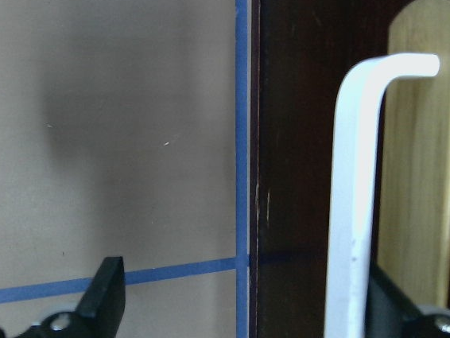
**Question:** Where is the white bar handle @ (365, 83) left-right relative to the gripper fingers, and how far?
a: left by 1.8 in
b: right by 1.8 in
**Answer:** b

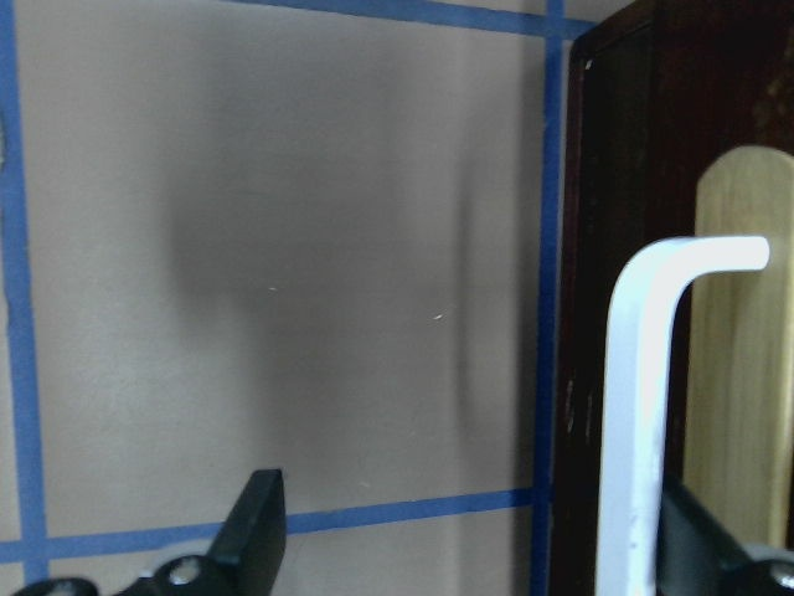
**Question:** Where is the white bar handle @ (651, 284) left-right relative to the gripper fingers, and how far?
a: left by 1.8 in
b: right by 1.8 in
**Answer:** b

